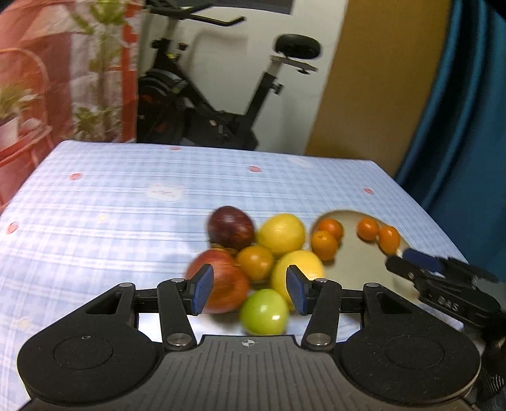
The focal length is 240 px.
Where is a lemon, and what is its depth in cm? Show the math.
Position in the image: (281, 234)
Endpoints: (270, 251), (296, 217)
Size in pixels = √((296 - 270)² + (251 - 217)²) = 43 px
Actual size ≈ 5.3 cm
Depth = focal length · actual size / size in pixels = 240 · 5.3 / 43 = 29.6 cm
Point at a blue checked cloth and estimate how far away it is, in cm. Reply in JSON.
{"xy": [102, 216], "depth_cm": 30.0}
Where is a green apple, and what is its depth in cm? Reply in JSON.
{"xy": [264, 313], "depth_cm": 19.8}
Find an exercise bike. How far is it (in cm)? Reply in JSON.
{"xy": [174, 112], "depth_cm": 111.6}
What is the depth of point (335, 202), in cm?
43.4
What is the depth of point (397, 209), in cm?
46.9
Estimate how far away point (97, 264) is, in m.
0.240
